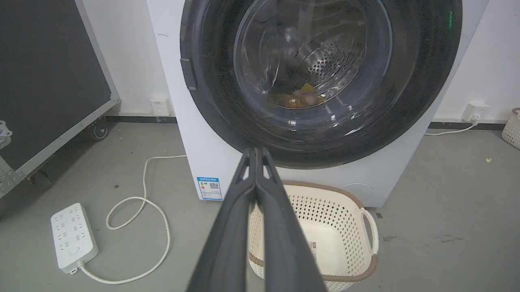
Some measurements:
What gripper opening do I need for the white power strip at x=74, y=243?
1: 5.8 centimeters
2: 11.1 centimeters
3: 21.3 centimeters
2
